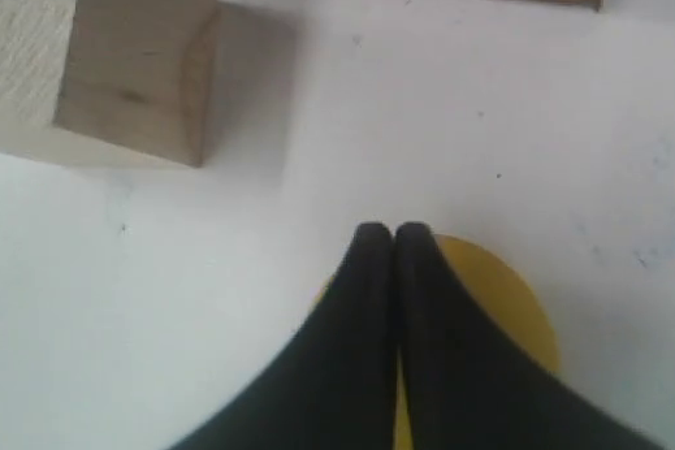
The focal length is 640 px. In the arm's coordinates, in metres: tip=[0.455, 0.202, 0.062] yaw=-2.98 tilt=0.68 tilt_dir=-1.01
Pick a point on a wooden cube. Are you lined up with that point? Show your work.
Wooden cube: pixel (90, 46)
Going straight down, the gripper lands at: (449, 316)
Offset right in the image ≈ -0.087 m
Offset up in the image ≈ 0.069 m
Image right, in the arm's axes = (cos(yaw), sin(yaw)) = (cos(-2.98), sin(-2.98)) = (-0.987, -0.161)
Image up, in the arm's axes = (-sin(yaw), cos(yaw)) = (0.161, -0.987)
Move = offset right × image right + offset up × image up = -0.087 × (-0.987, -0.161) + 0.069 × (0.161, -0.987) = (0.097, -0.054) m
Goal = tip + move = (0.455, 0.202) + (0.097, -0.054) = (0.552, 0.148) m
Distance to move = √(0.097² + (-0.054)²) = 0.111 m
Lined up (within 0.02 m)? 0.111 ≥ 0.02, so no
